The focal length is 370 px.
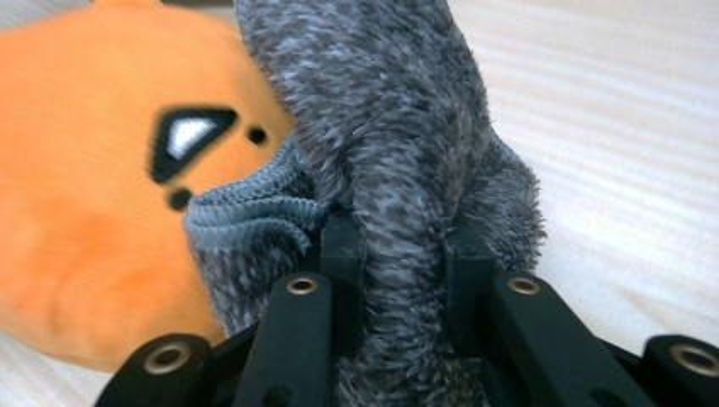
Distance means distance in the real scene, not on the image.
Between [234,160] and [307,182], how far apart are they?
0.032 metres

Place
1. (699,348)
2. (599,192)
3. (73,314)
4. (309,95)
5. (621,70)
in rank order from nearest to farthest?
(699,348), (309,95), (73,314), (599,192), (621,70)

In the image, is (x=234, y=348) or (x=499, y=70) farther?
(x=499, y=70)

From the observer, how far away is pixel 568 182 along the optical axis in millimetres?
172

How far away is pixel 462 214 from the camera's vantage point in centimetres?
9.3

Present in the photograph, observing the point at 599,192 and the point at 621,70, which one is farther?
the point at 621,70

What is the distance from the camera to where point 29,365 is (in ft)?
0.552

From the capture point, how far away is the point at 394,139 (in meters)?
0.080

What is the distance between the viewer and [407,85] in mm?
81

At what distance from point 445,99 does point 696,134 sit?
166 millimetres

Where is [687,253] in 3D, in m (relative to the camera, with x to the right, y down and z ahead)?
(0.136, 0.021, 0.151)

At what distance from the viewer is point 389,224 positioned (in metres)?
0.078

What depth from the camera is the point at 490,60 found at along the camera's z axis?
0.689 ft

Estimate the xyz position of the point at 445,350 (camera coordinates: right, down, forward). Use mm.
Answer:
(19, 32, 80)

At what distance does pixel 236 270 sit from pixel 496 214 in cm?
7.3

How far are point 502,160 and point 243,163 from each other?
8.4cm

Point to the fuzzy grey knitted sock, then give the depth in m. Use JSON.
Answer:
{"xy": [399, 111], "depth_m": 0.081}

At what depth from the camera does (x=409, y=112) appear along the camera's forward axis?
81mm

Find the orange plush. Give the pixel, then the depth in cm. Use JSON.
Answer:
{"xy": [87, 211], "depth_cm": 10.1}
